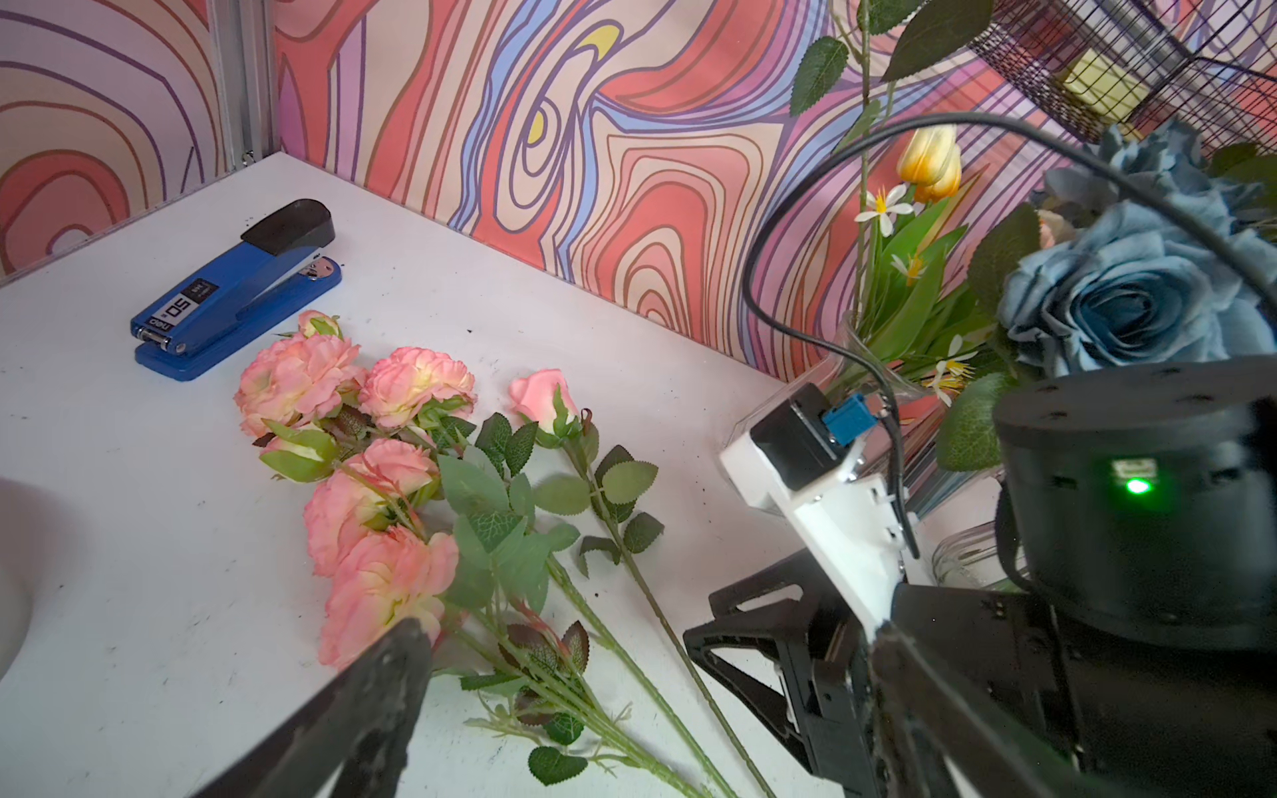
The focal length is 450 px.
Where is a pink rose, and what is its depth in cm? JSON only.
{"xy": [392, 577], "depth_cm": 21.1}
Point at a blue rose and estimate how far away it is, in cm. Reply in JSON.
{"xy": [1128, 294], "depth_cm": 18.2}
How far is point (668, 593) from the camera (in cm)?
33.7
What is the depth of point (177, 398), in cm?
27.3
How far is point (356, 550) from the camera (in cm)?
21.5
